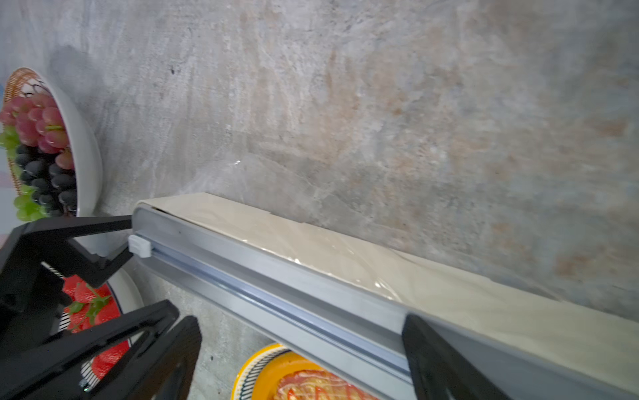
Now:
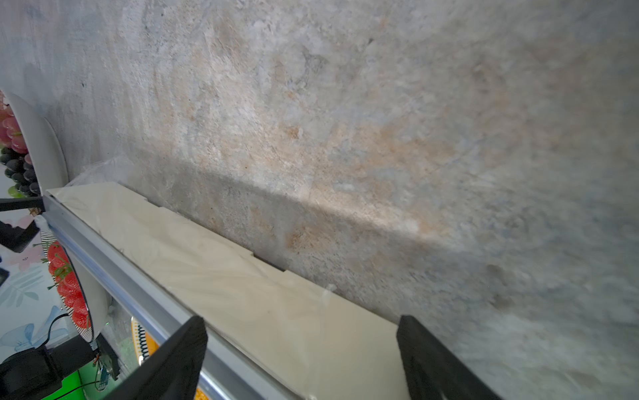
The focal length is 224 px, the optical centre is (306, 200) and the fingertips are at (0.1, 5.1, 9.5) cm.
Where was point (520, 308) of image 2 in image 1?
out of view
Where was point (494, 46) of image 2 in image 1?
out of view
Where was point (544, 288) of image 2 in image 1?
out of view
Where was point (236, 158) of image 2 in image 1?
[479, 161]
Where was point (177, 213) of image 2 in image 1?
[332, 231]
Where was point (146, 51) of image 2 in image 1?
[324, 29]
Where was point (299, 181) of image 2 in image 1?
[605, 188]
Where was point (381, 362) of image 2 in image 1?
out of view
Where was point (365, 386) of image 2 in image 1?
out of view
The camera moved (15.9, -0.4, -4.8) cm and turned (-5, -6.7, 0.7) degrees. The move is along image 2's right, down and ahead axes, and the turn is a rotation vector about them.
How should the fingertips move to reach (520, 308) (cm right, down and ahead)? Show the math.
Match in image 1: out of view, so can't triangulate
Depth ≈ 9.3 cm
Right of the camera ≈ 8.9 cm
Down from the camera ≈ 4.2 cm
From the fingertips = (right, down, depth) − fingertips = (8.9, 4.2, 9.3) − (0.1, 5.1, 9.5) = (8.8, -0.9, -0.2) cm
Would closing now pinch that exact spot? no
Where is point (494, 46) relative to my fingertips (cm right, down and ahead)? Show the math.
Match in image 1: out of view, so can't triangulate
Depth ≈ 8.0 cm
Right of the camera ≈ 6.7 cm
Down from the camera ≈ -5.1 cm
From the fingertips = (right, down, depth) − fingertips = (6.7, -5.1, 8.0) − (0.1, 5.1, 9.5) = (6.6, -10.2, -1.5) cm
Would closing now pinch that exact spot? no
